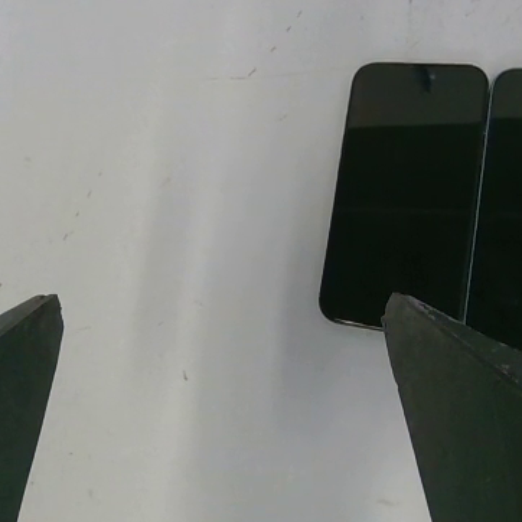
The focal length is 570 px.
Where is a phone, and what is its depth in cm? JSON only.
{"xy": [407, 192], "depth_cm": 29.5}
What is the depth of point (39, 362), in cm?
13.5
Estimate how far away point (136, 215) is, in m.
0.348
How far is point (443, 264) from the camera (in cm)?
28.2
